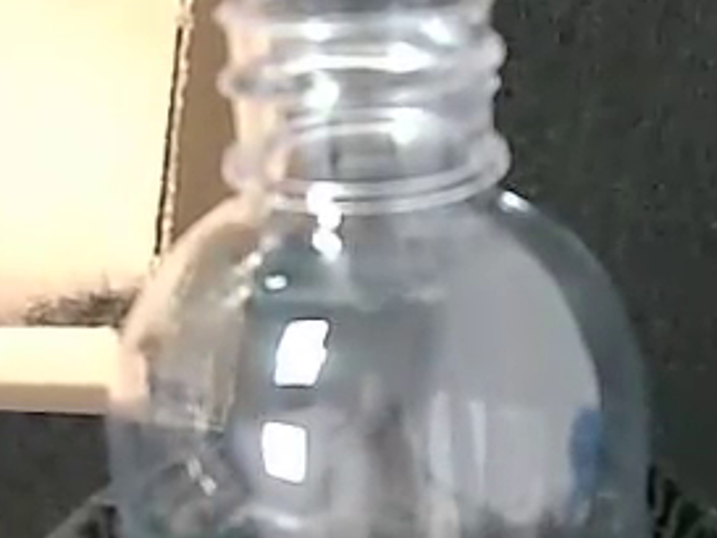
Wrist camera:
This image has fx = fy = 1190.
Operator: For this image, is the spot at pixel [111, 310] less than 90 mm away from the camera? (yes/no)
Robot: no
Operator: What's the depth of the spot at pixel [550, 48] in this frame (mm)?
Robot: The camera is separated from the spot at pixel [550, 48] by 191 mm.
Operator: How far away does the spot at pixel [707, 106] sit from the point where this was shot (mm)?
Robot: From the lens, the spot at pixel [707, 106] is about 185 mm away.
